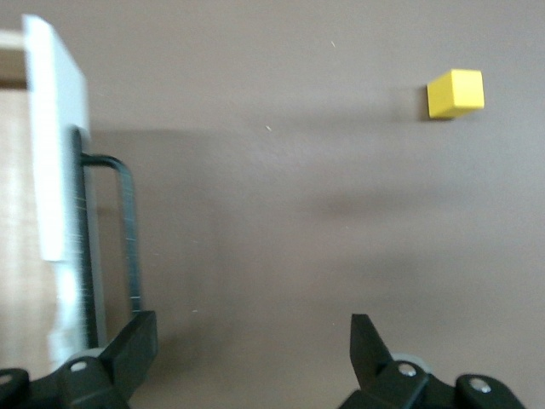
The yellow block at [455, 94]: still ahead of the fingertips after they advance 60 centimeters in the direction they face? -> No
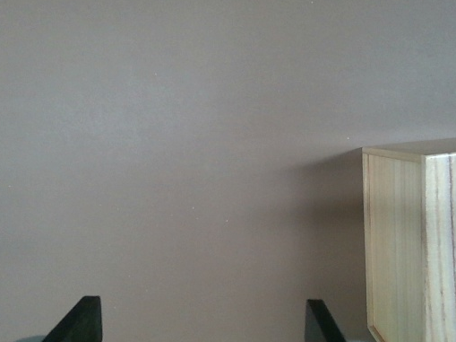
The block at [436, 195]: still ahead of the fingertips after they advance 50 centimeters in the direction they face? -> No
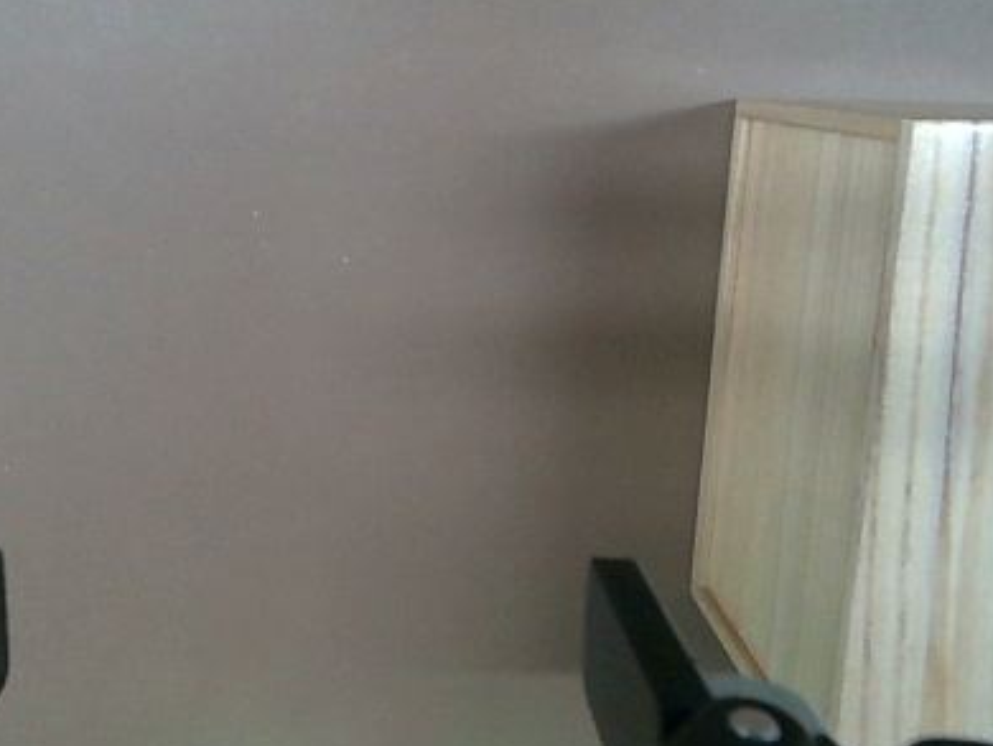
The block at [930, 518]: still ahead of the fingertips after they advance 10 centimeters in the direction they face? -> Yes
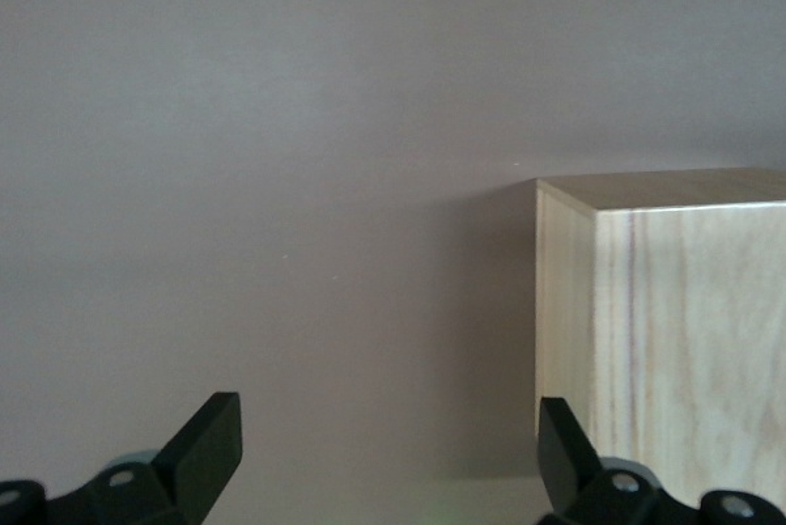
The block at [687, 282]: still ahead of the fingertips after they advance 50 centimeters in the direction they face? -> No
